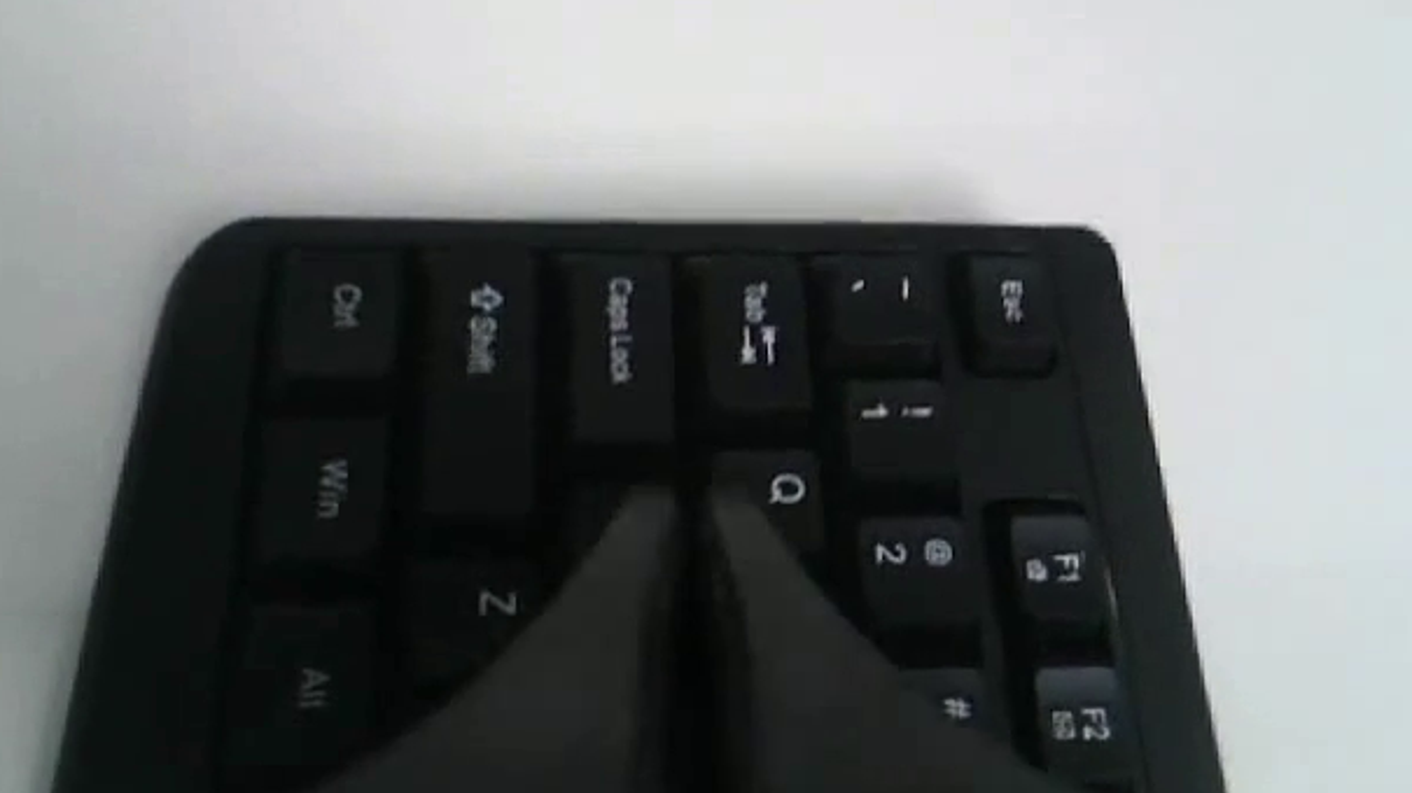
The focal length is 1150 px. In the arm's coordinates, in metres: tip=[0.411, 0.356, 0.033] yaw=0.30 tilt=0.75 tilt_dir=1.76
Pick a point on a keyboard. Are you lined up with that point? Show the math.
Keyboard: pixel (397, 423)
Going straight down, the gripper lands at: (644, 666)
Gap right in the image ≈ -0.035 m
Gap up in the image ≈ 0.029 m
Image right, in the arm's axes = (cos(yaw), sin(yaw)) = (cos(0.30), sin(0.30)) = (0.955, 0.296)
Image up, in the arm's axes = (-sin(yaw), cos(yaw)) = (-0.296, 0.955)
Move = gap right × image right + gap up × image up = -0.035 × (0.955, 0.296) + 0.029 × (-0.296, 0.955) = (-0.042, 0.017) m
New position = tip + move = (0.411, 0.356) + (-0.042, 0.017) = (0.369, 0.373) m
Length of the move = √((-0.042)² + 0.017²) = 0.045 m
Lined up (within 0.02 m)? 0.045 ≥ 0.02, so no
